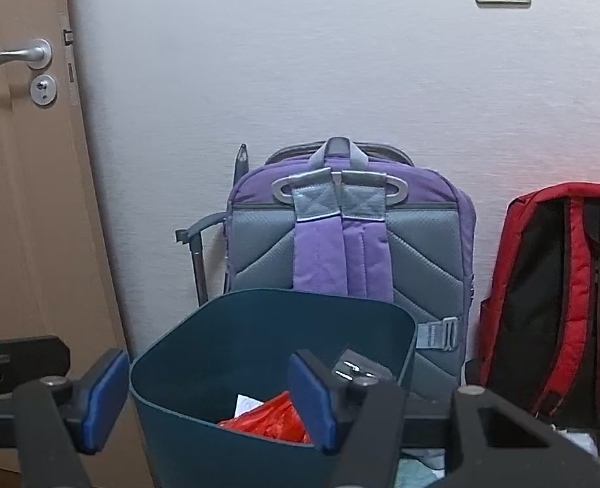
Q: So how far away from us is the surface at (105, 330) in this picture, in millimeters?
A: approx. 855 mm
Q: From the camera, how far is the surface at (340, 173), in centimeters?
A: approx. 51.9 cm
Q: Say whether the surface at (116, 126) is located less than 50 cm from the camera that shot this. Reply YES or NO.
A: NO
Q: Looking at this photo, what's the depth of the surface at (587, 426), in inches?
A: approx. 23.4 in
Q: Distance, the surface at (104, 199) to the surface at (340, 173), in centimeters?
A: approx. 54.0 cm
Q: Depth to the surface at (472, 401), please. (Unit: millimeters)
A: approx. 89 mm
